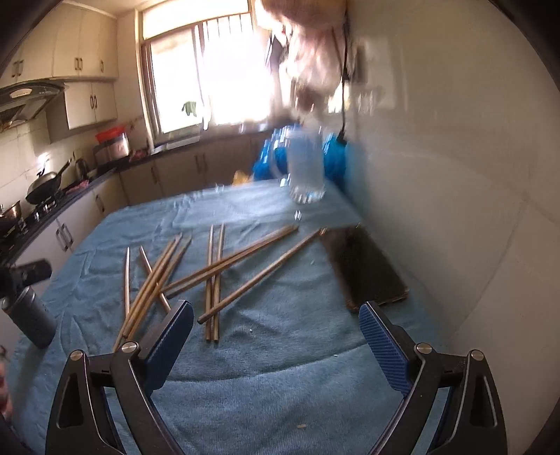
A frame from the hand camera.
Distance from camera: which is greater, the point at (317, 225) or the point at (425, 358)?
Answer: The point at (317, 225)
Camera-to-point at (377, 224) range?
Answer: 528mm
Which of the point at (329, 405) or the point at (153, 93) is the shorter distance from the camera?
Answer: The point at (329, 405)
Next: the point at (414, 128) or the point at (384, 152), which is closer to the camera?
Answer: The point at (414, 128)
